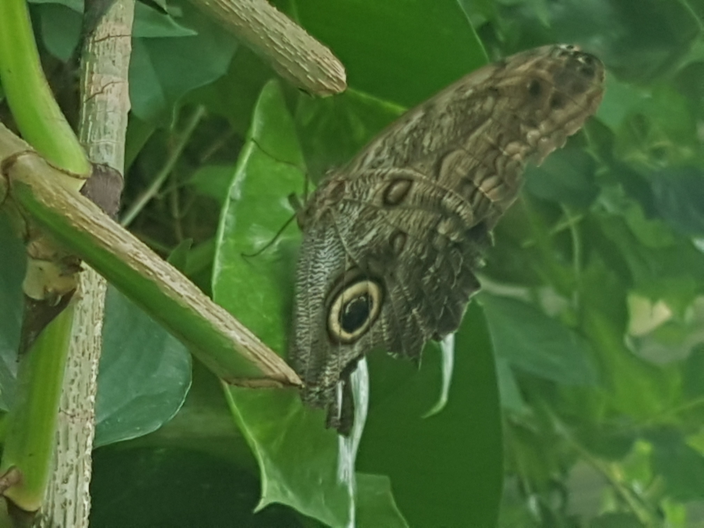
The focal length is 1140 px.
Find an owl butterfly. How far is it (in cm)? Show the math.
Location: (424, 214)
Opposite edges: (298, 371), (562, 45)
Apparent size = √((562 − 298)² + (371 − 45)²) = 419 px
Physical size ≈ 9.2 cm
Distance = focal length × physical size ÷ apparent size = 1140 × 9.2 ÷ 419 = 25.0 cm
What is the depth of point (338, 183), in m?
0.25
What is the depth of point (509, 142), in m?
0.24
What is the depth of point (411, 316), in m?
0.25
